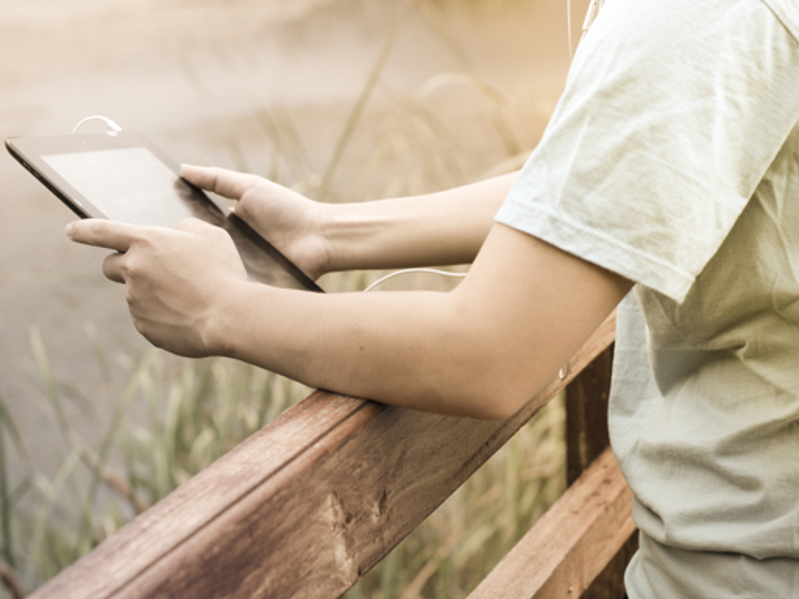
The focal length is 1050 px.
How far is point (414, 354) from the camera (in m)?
0.54
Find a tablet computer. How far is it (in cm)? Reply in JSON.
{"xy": [141, 194], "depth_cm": 71.3}
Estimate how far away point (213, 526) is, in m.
0.48
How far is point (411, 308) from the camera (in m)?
0.54
